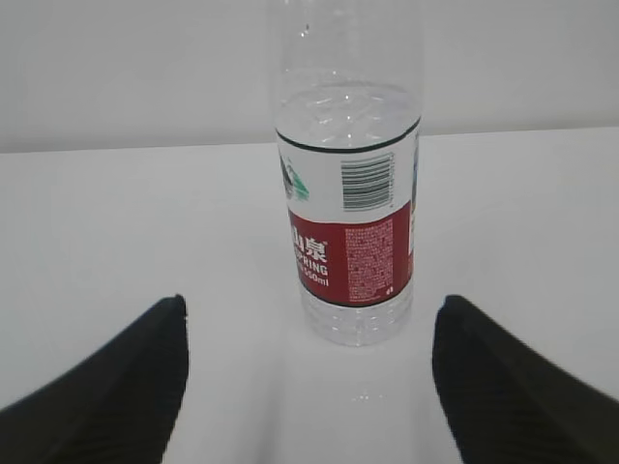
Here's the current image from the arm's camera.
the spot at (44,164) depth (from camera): 46.3 centimetres
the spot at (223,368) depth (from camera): 25.9 centimetres
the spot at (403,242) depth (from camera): 22.8 centimetres
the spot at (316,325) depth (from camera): 26.7 centimetres
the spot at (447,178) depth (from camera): 38.4 centimetres
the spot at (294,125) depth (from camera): 19.2 centimetres
